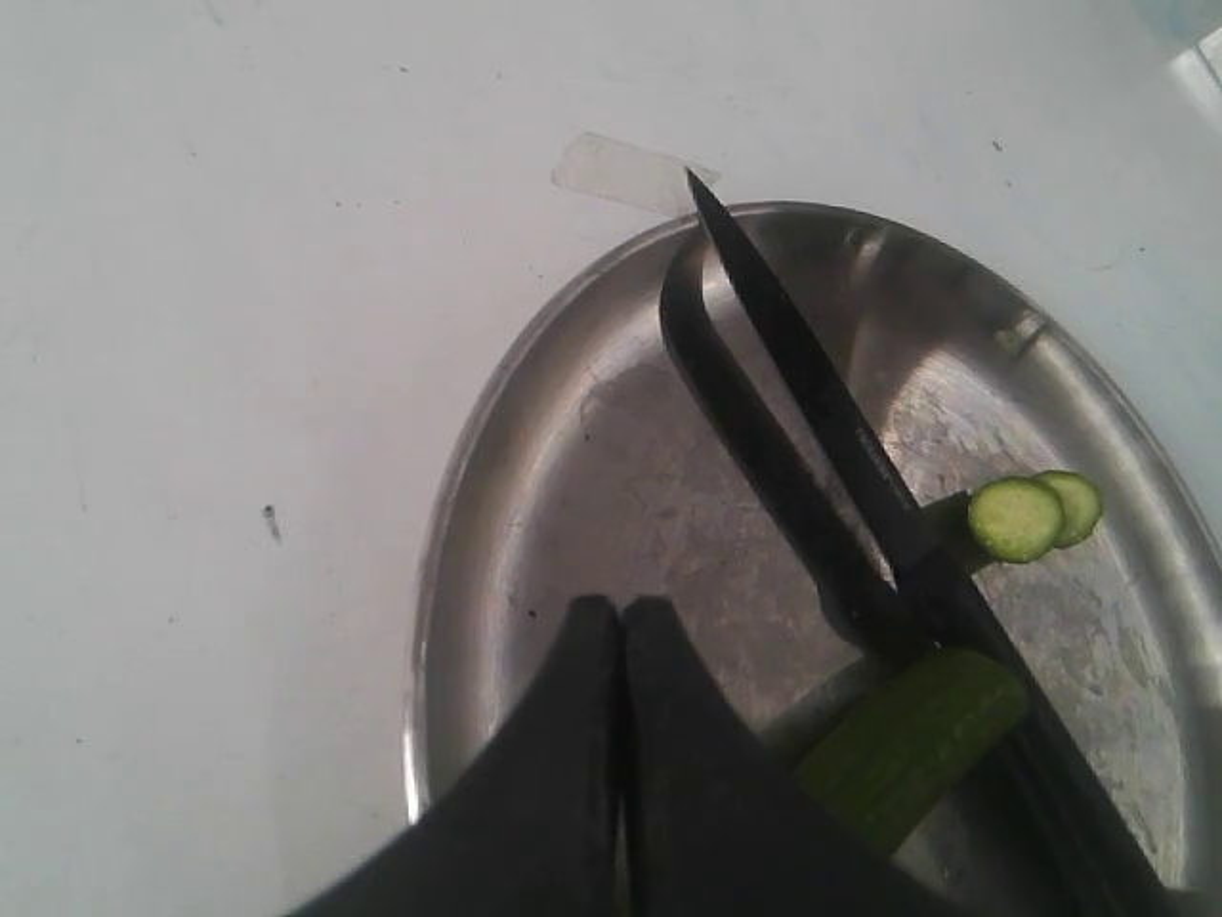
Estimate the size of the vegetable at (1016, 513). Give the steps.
True size ≈ 2.3 cm
Edges: (1016, 478), (1016, 562)
Size in pixels = 562 - 478 = 84 px
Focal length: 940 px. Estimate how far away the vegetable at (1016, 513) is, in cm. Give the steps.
Depth = focal length · true size / size in pixels = 940 · 2.3 / 84 = 25.7 cm
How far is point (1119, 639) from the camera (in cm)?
27.6
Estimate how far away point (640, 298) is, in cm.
23.6
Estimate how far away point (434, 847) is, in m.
0.067
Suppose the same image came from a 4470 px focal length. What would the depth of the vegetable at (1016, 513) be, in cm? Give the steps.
Depth = focal length · true size / size in pixels = 4470 · 2.3 / 84 = 122.4 cm
